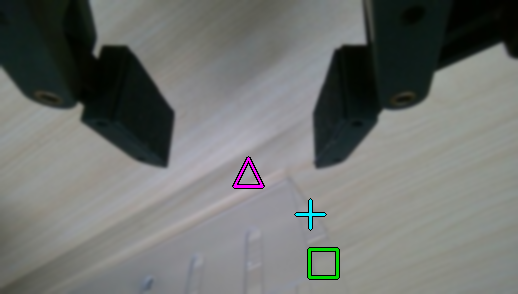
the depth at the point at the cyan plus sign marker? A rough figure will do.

187 mm

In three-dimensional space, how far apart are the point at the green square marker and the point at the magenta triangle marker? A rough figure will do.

85 mm

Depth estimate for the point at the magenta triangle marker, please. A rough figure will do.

166 mm

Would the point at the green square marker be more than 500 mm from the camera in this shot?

nope

